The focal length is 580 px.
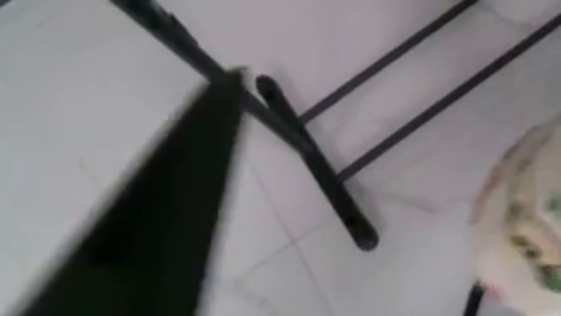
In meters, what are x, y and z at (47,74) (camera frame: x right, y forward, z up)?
(-0.519, 1.400, 0.195)

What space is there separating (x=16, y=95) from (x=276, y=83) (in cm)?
61.9

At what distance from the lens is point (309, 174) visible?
1115 millimetres

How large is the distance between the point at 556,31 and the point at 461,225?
0.417 m

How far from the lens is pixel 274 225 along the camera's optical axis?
1.113m

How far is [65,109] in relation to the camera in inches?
53.40

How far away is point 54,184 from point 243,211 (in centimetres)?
43.5

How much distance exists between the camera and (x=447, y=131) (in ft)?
3.423

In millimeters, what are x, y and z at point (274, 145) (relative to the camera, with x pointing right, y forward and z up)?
(-6, 1155, 26)

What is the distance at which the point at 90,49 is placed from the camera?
4.532ft

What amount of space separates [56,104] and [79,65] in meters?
0.100

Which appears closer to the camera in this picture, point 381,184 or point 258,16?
point 381,184

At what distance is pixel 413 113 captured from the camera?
3.536 ft

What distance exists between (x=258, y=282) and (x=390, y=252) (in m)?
0.248

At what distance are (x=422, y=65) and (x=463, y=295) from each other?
437 millimetres

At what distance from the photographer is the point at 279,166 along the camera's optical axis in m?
1.141

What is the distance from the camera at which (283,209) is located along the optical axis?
1.116 m

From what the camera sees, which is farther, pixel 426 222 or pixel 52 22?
pixel 52 22

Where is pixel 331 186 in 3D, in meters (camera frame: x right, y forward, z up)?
(0.097, 1.060, -0.051)

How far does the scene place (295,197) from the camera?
3.654ft
